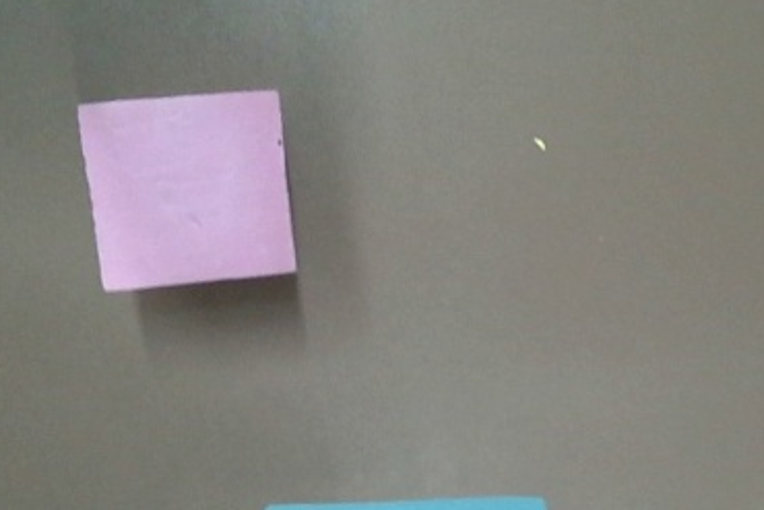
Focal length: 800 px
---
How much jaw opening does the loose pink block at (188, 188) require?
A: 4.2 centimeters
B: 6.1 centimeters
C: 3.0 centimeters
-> B: 6.1 centimeters
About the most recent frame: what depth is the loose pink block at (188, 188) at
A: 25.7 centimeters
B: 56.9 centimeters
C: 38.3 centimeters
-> A: 25.7 centimeters
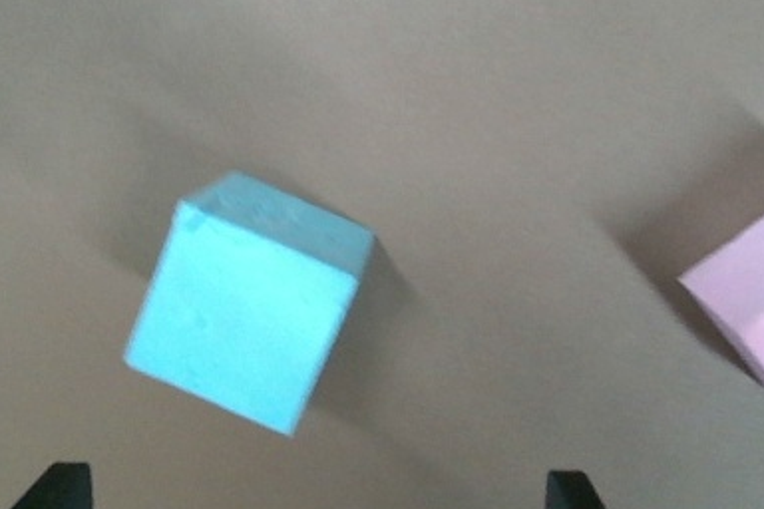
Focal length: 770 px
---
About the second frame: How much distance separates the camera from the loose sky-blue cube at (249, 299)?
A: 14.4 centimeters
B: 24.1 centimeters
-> B: 24.1 centimeters
